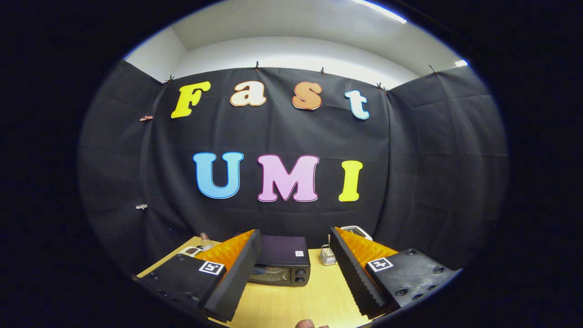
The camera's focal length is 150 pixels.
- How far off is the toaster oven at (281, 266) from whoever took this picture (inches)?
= 15.2
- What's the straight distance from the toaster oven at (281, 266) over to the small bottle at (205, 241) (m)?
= 0.411
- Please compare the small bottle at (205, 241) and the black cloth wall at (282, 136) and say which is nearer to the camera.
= small bottle
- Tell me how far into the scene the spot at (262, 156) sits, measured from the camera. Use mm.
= 839
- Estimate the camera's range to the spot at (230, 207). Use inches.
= 31.8
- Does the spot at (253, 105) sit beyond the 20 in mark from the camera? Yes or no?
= Yes
